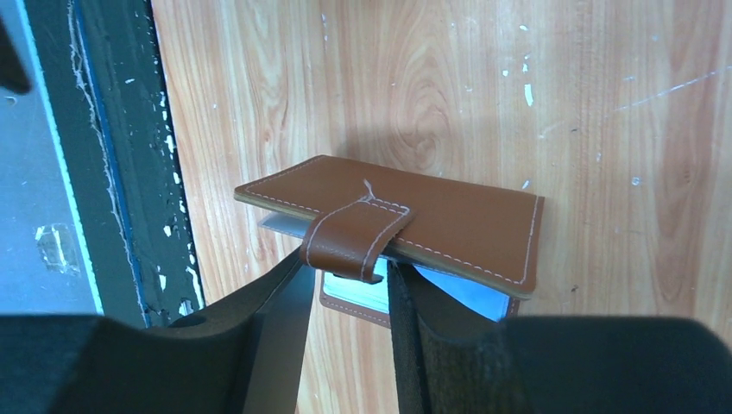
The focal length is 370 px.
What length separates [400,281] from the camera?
0.104 m

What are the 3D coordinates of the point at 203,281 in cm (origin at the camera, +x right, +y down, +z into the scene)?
(-11.3, 5.4, 26.2)

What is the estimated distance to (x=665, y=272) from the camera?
14.9 cm

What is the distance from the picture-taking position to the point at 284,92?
202 millimetres

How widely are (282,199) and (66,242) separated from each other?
0.951 ft

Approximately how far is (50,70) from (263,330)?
315mm

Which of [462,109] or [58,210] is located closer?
[462,109]

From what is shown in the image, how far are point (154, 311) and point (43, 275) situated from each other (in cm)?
14.6

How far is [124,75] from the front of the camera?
248 millimetres

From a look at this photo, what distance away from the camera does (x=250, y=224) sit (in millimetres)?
233

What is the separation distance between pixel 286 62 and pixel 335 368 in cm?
18.3

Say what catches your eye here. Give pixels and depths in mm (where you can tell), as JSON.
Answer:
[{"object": "pale card", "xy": [457, 296]}, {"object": "table", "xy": [432, 86], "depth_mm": 170}]

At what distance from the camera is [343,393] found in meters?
0.233

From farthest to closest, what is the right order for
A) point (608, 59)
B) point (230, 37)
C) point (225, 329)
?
1. point (230, 37)
2. point (608, 59)
3. point (225, 329)

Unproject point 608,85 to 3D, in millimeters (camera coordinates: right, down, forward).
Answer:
(96, -46, 143)

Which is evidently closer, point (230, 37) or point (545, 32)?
point (545, 32)

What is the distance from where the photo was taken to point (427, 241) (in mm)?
115

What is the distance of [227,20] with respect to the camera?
207mm
